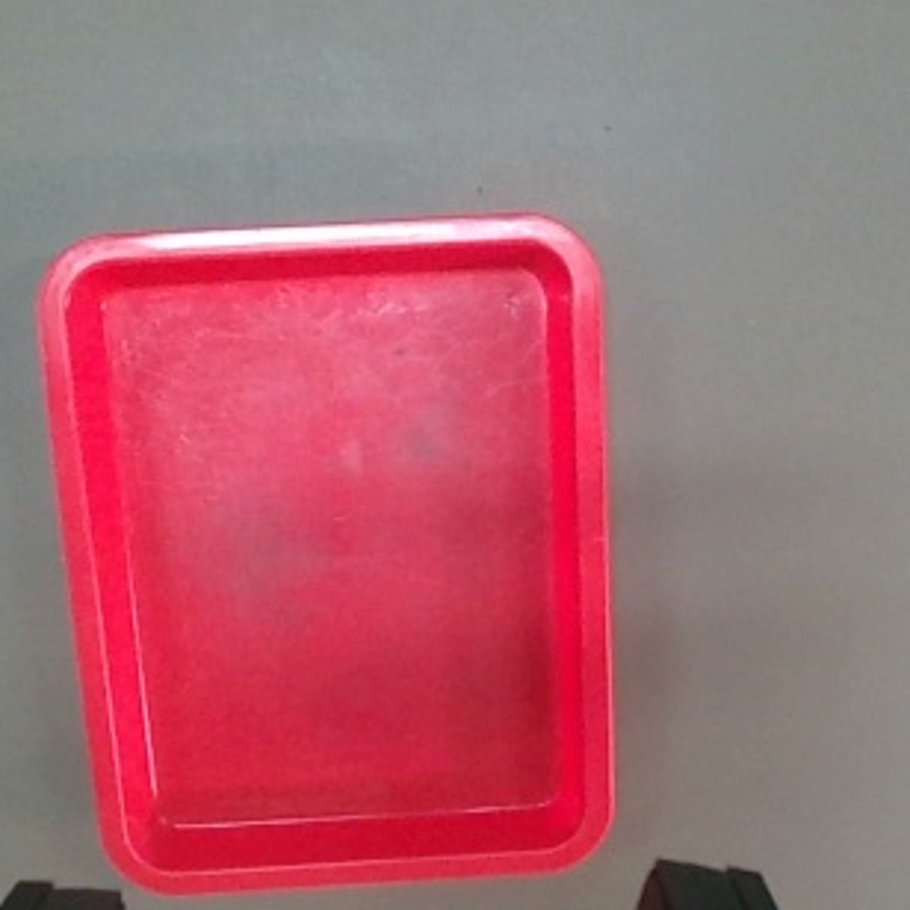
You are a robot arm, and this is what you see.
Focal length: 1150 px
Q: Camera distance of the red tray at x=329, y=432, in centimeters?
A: Its depth is about 57.4 cm.
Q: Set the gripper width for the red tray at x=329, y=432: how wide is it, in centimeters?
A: Maybe 26.0 cm.
